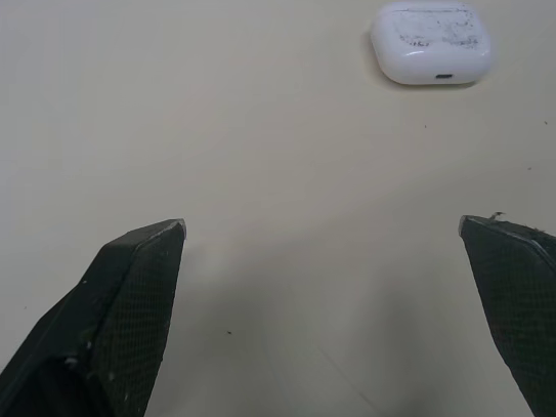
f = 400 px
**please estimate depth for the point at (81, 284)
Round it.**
7 centimetres

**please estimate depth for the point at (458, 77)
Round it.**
17 centimetres

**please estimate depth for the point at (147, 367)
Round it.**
7 centimetres

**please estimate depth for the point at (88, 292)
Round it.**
7 centimetres

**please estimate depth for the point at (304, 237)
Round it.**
14 centimetres

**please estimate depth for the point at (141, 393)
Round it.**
7 centimetres

